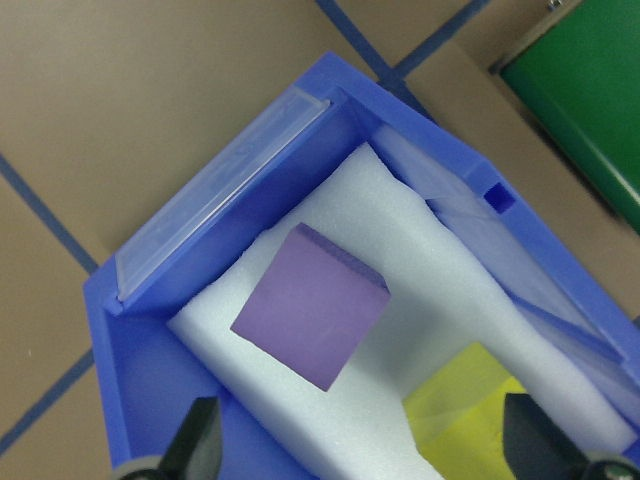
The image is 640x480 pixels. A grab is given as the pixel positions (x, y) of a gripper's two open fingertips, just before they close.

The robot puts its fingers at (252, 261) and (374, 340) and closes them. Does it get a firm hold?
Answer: Yes

